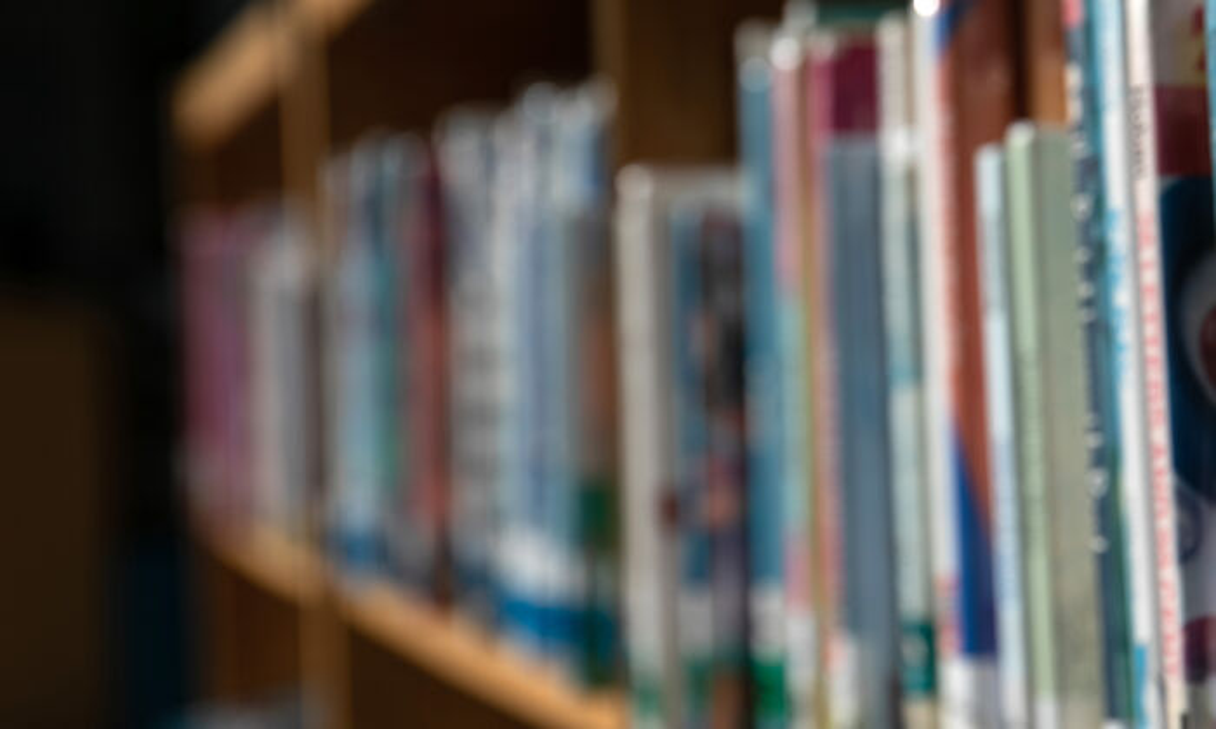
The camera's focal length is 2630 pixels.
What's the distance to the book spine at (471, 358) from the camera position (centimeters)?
145.3 cm.

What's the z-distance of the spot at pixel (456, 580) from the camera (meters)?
1.510 m.

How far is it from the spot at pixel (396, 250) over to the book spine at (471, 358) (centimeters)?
14.1 cm.

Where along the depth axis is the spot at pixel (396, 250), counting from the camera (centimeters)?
156.7 cm.

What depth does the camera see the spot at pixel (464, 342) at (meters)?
1.463 m.

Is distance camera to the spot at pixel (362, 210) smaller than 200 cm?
Yep.

